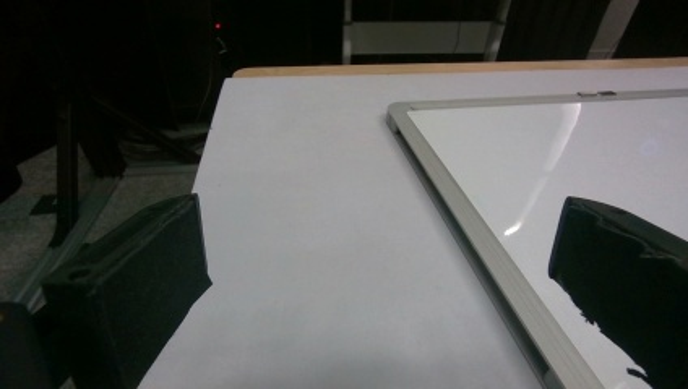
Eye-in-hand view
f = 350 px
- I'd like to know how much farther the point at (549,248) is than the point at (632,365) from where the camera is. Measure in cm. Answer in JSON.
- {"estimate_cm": 5.3}
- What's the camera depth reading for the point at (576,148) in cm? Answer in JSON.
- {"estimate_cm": 29.3}
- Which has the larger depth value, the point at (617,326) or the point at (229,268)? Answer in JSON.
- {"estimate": "point at (229,268)"}
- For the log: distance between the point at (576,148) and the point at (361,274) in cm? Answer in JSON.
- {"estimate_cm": 22.5}
